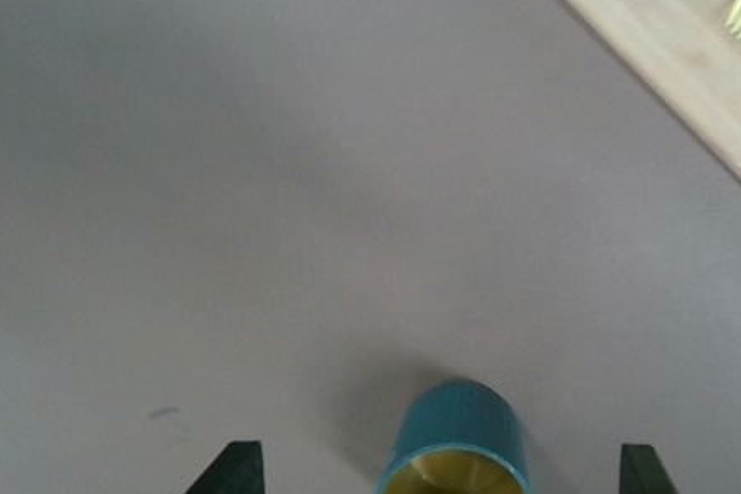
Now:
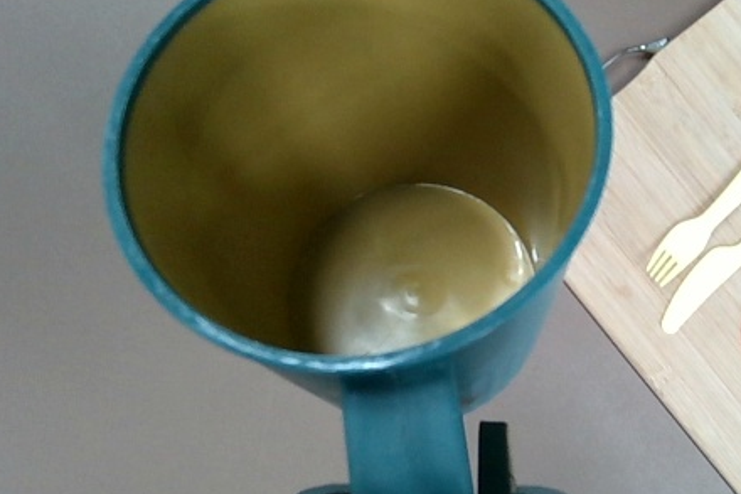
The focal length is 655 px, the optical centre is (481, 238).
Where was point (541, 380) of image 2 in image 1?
[604, 185]
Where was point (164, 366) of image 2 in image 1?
[154, 224]
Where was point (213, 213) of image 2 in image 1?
moved
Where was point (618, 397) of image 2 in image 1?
[701, 194]
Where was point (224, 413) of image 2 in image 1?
[235, 270]
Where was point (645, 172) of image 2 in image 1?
out of view
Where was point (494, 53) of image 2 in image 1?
out of view
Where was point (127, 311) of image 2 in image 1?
[98, 164]
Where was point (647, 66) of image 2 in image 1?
out of view
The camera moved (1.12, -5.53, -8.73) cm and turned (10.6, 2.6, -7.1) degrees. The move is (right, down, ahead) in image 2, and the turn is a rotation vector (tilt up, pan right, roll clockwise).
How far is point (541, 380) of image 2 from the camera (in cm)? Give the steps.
In image 1: (604, 185)
Lens distortion: small
With the camera's turn undone = (604, 185) rotated by (-10.6, -2.6, 7.1) degrees = (572, 320)
Disparity in y = 320 - 380 = -60 px
Pixels from centre = 320 - 238 = 82 px
Depth = (focal length * move down - pixels from centre * move ahead) / disparity = (655 * (-5.53) - 82 * (-8.73)) / (-60) = (-3622.15 - (-715.86)) / (-60) = -2906.29 / (-60) = 48.4 cm
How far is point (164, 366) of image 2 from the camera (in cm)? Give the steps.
In image 1: (154, 224)
Lens distortion: small
With the camera's turn undone = (154, 224) rotated by (-10.6, -2.6, 7.1) degrees = (110, 303)
Disparity in y = 303 - 366 = -63 px
Pixels from centre = 303 - 238 = 65 px
Depth = (focal length * move down - pixels from centre * move ahead) / disparity = (655 * (-5.53) - 65 * (-8.73)) / (-63) = (-3622.15 - (-567.45)) / (-63) = -3054.7 / (-63) = 48.5 cm
